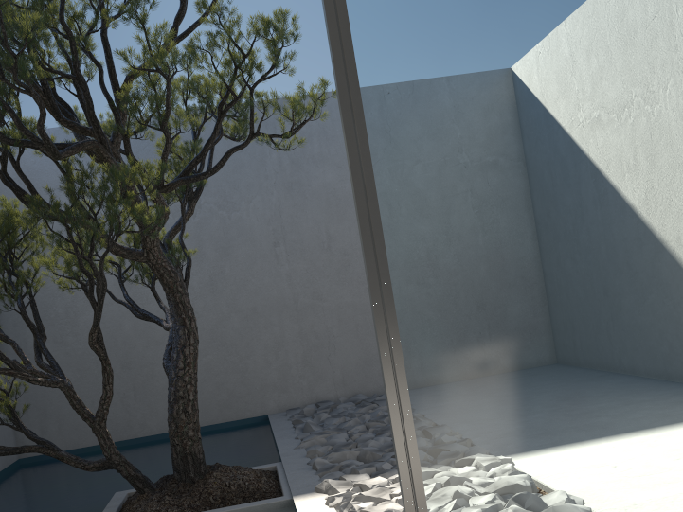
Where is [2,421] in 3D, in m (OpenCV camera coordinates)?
(-1.84, 0.90, 4.51)

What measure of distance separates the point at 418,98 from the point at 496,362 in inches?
20.8

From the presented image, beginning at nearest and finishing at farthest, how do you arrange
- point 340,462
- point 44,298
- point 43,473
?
point 340,462 → point 43,473 → point 44,298

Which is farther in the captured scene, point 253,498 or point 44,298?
point 44,298

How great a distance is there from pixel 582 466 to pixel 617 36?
2.78ft

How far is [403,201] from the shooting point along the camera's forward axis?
1608 millimetres

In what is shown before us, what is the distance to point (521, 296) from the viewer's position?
1625 mm

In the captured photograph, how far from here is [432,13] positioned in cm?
164

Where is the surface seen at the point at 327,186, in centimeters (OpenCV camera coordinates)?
(-13, -61, 754)

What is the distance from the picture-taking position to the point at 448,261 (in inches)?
63.5

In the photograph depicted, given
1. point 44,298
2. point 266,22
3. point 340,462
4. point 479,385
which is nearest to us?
point 479,385

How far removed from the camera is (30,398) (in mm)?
7094

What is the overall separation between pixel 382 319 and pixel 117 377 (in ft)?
19.8

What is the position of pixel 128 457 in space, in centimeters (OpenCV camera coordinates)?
(-167, 158, 646)

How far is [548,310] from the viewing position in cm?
163

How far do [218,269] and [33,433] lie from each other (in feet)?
9.83

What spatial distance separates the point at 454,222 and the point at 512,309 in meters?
0.20

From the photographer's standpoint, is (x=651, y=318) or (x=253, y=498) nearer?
(x=651, y=318)

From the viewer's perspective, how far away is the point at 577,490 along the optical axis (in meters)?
1.61

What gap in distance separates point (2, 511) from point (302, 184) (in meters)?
3.72

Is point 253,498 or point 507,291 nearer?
point 507,291

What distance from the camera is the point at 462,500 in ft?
5.20

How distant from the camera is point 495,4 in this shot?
5.44 ft
